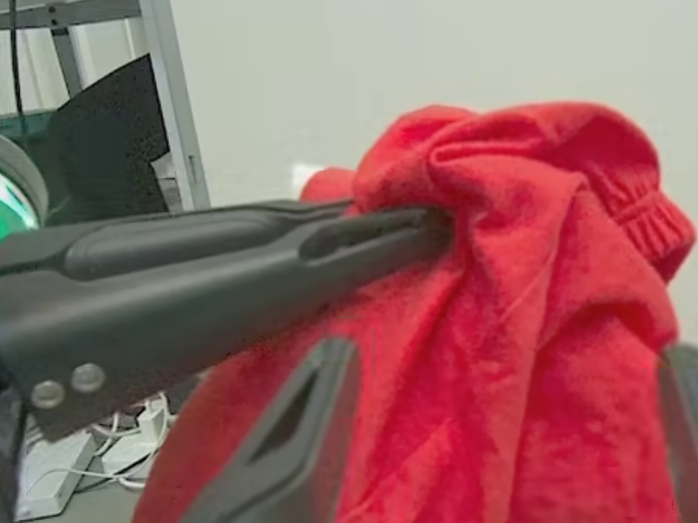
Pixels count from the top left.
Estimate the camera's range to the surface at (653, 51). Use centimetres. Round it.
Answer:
57 cm
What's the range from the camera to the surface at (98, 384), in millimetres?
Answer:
131 mm
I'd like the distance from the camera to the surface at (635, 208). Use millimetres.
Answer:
163 mm
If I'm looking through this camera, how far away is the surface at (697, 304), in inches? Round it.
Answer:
24 in
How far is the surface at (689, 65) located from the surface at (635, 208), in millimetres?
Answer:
463 mm
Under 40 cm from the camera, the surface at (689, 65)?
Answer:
no
